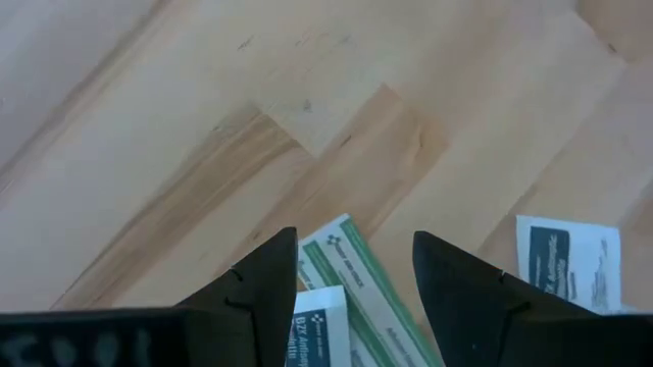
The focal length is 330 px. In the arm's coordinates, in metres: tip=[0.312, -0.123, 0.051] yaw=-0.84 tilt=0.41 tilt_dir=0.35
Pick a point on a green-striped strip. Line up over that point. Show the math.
Green-striped strip: at (351, 270)
Where the gripper would land: (336, 231)
Gap right in the image ≈ 0.007 m
Gap up in the image ≈ -0.019 m
Image right, in the arm's axes = (cos(yaw), sin(yaw)) = (cos(-0.84), sin(-0.84)) = (0.667, -0.745)
Image up, in the arm's axes = (-sin(yaw), cos(yaw)) = (0.745, 0.667)
Move = gap right × image right + gap up × image up = 0.007 × (0.667, -0.745) + (-0.019) × (0.745, 0.667) = (-0.009, -0.018) m
Goal = tip + move = (0.312, -0.123) + (-0.009, -0.018) = (0.303, -0.141) m
Distance to move = √((-0.009)² + (-0.018)²) = 0.02012 m
Already lined up (within 0.02 m)? 0.02012 ≥ 0.02, so no
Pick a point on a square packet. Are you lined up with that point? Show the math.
Square packet: at (321, 331)
Where the gripper would land: (336, 231)
Gap right in the image ≈ -0.007 m
Gap up in the image ≈ -0.045 m
Image right, in the arm's axes = (cos(yaw), sin(yaw)) = (cos(-0.84), sin(-0.84)) = (0.667, -0.745)
Image up, in the arm's axes = (-sin(yaw), cos(yaw)) = (0.745, 0.667)
Move = gap right × image right + gap up × image up = -0.007 × (0.667, -0.745) + (-0.045) × (0.745, 0.667) = (-0.038, -0.025) m
Goal = tip + move = (0.312, -0.123) + (-0.038, -0.025) = (0.274, -0.148) m
Distance to move = √((-0.038)² + (-0.025)²) = 0.045 m
Lined up (within 0.02 m)? 0.045 ≥ 0.02, so no
